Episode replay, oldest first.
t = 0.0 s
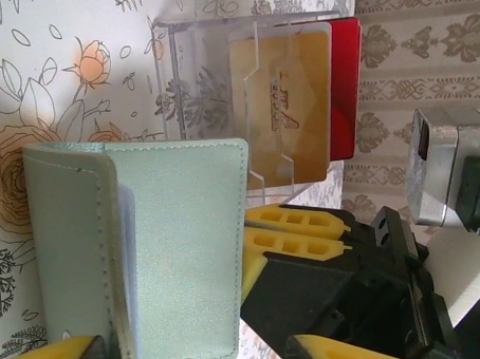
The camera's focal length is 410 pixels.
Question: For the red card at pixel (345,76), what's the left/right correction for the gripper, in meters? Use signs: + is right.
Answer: 0.092

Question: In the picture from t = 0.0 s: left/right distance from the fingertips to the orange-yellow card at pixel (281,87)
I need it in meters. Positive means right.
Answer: 0.049

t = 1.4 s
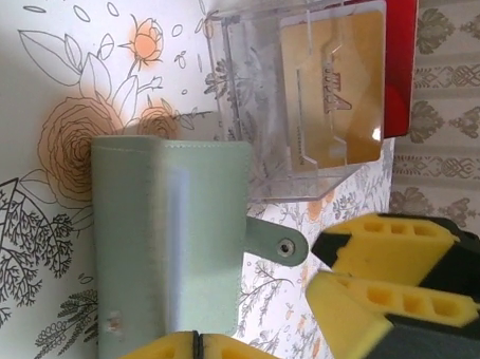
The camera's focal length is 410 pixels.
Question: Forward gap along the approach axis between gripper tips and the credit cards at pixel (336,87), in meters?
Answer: 0.168

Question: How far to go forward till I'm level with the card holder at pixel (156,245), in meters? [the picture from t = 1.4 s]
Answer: 0.056

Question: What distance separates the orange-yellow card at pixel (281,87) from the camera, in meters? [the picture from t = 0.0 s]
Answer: 0.230

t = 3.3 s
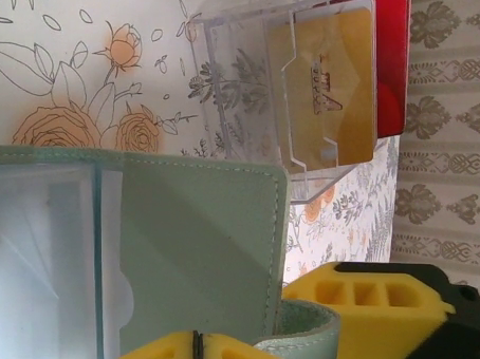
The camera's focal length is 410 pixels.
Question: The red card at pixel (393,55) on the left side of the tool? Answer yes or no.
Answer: no

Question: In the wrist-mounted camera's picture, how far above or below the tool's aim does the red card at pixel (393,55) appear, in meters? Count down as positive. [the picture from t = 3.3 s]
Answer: -0.046

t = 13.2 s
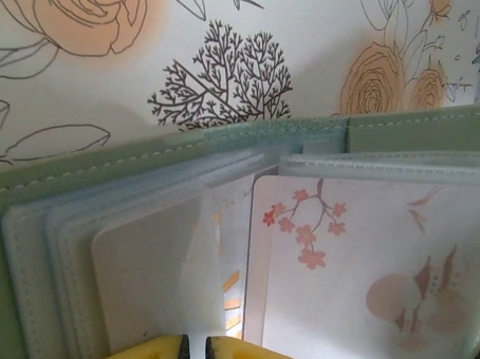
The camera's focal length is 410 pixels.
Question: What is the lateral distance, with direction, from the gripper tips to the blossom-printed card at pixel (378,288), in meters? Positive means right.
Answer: 0.042

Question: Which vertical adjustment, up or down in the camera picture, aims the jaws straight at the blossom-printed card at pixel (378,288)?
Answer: up

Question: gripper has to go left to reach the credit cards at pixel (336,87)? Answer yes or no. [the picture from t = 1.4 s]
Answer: no

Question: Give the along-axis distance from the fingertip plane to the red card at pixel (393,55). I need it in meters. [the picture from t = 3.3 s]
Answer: 0.179

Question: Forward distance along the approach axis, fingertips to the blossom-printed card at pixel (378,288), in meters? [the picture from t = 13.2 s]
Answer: 0.008

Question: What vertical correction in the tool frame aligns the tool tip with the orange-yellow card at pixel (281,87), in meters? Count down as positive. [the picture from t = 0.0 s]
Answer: -0.029

